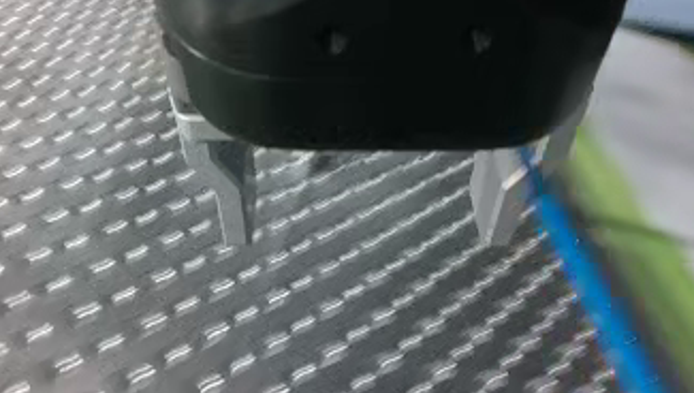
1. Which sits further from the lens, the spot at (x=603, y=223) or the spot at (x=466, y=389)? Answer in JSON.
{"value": "spot at (x=603, y=223)"}
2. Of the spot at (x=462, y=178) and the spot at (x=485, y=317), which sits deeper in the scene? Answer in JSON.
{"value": "spot at (x=462, y=178)"}
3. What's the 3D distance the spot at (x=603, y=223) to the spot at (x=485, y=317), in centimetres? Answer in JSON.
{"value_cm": 12.7}
